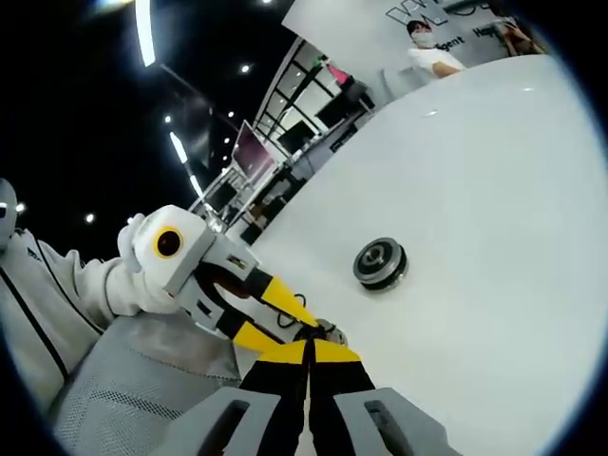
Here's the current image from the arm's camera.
The 3D distance between the surface at [465, 267] and the surface at [430, 368] comes to 0.065 metres.
The camera is separated from the surface at [429, 270] by 0.120 metres.
Relative to the camera, the surface at [244, 287] sits at a depth of 0.153 metres.
The camera is separated from the surface at [378, 102] by 1.864 metres.
